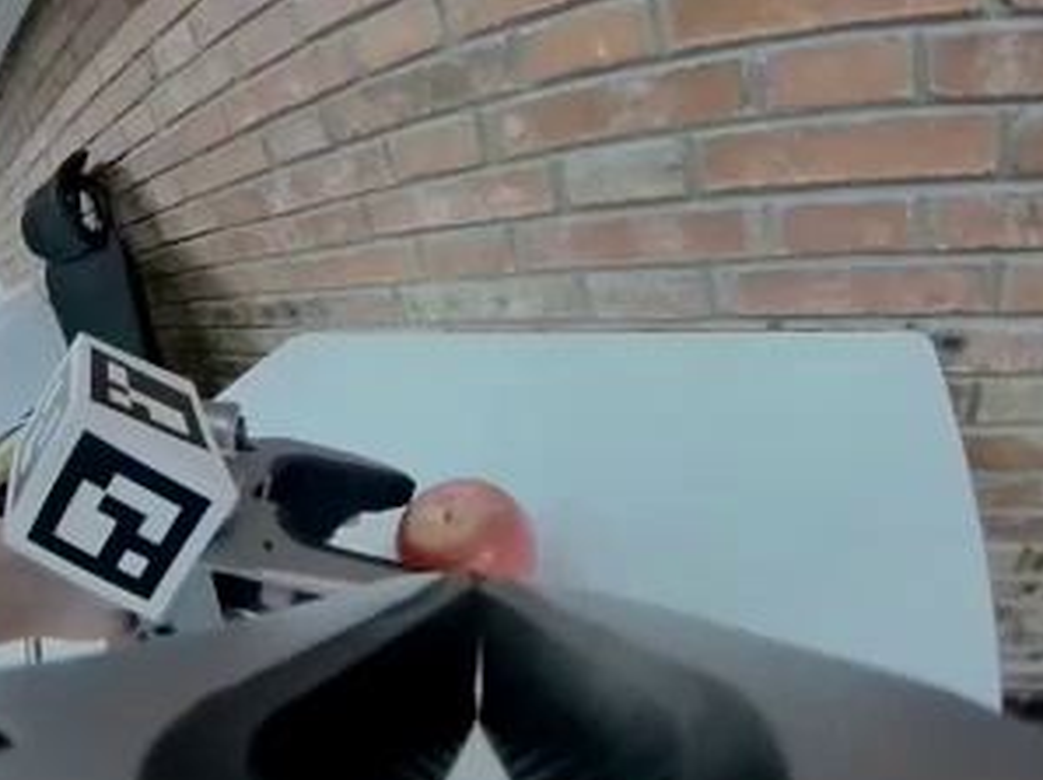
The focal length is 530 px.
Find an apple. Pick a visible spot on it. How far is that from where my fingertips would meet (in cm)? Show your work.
Where the fingertips would meet: at (471, 575), depth ≈ 10.7 cm
Apple: at (463, 526), depth ≈ 26.3 cm
Forward = object depth - fingertip depth = 26.3 - 10.7 = 15.6 cm
Right of the fingertips ≈ -1.4 cm
Down from the fingertips ≈ 5.0 cm
Straight-line distance = √(forward² + right² + down²) = √(15.6² + (-1.4)² + 5.0²) = 16.4 cm
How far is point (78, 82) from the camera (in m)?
0.725
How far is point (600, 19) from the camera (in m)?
0.380
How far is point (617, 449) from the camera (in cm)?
39.2
